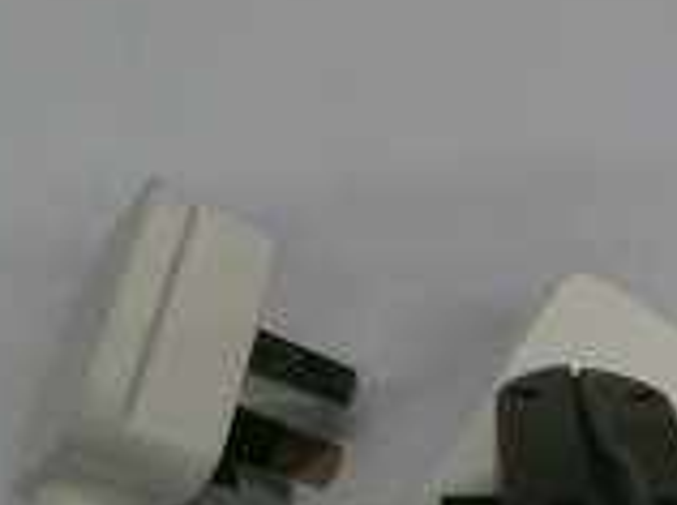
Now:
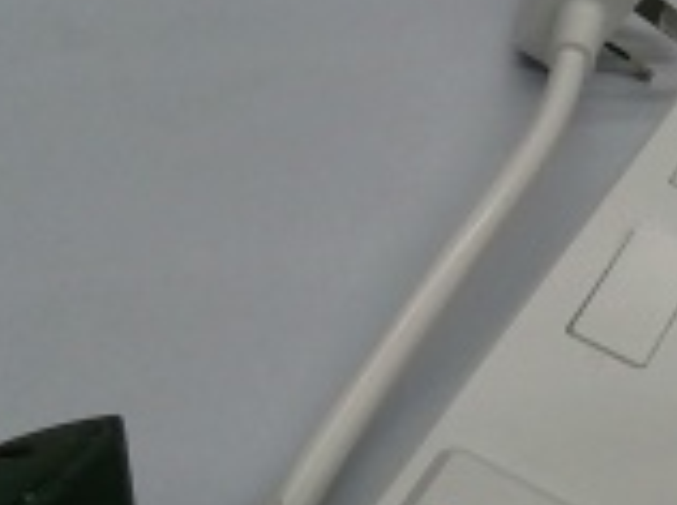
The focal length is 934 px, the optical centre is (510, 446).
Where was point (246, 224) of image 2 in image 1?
out of view
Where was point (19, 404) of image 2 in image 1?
out of view
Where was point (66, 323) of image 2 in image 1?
out of view
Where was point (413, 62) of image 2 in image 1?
out of view
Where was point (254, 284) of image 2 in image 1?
out of view
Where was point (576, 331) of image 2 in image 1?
out of view
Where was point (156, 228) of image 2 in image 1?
out of view
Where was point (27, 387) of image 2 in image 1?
out of view
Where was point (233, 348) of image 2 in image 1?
out of view
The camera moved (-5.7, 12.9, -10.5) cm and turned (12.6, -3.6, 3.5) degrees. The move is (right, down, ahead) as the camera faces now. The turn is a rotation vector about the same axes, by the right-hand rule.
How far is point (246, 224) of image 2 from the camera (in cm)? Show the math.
Same point in image 1: out of view, so can't triangulate
Depth ≈ 18.7 cm
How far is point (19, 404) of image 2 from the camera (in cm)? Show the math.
Same point in image 1: out of view, so can't triangulate
Depth ≈ 15.7 cm
